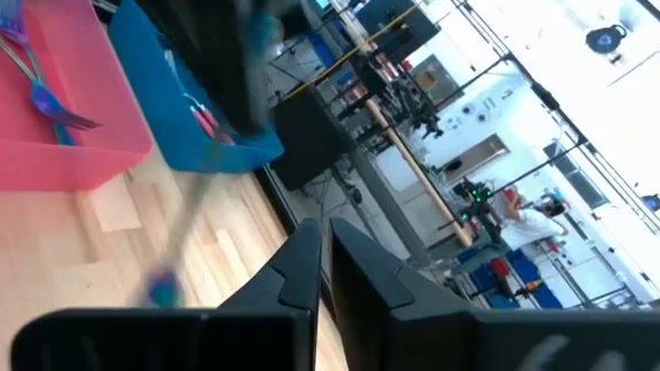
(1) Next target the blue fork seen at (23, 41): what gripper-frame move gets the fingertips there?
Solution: 27.0 cm left, 4.5 cm up and 27.7 cm forward to get there.
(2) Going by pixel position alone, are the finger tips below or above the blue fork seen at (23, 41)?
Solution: The finger tips appear below the blue fork seen at (23, 41) in the shot.
